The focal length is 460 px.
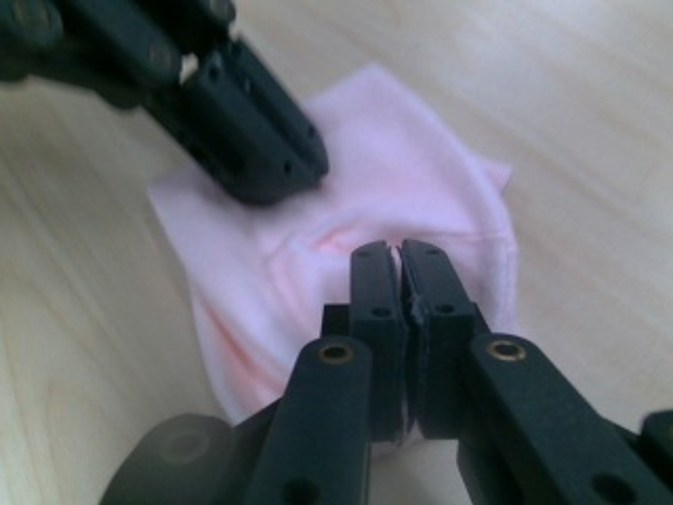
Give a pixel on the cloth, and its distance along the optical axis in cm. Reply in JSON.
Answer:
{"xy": [415, 148], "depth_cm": 12.5}

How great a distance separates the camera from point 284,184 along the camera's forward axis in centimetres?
11.7

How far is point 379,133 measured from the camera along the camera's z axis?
0.435ft

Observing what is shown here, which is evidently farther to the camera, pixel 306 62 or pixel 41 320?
pixel 306 62

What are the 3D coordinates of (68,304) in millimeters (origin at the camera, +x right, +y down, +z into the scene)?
(-74, 14, 129)

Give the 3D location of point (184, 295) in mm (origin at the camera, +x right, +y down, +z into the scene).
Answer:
(-41, 12, 126)

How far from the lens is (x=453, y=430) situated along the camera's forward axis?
0.229 ft

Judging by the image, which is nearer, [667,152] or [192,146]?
[192,146]

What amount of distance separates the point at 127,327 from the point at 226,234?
37mm

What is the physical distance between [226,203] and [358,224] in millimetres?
41

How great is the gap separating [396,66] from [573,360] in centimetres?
12.3

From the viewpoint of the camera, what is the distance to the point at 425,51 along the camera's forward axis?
7.07 inches

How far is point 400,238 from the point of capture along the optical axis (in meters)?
0.11

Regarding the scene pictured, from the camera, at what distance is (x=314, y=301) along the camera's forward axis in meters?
0.11

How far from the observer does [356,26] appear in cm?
18.9

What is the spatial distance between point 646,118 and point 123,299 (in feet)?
0.60

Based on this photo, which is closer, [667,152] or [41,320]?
[41,320]

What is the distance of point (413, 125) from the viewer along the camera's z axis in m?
0.13
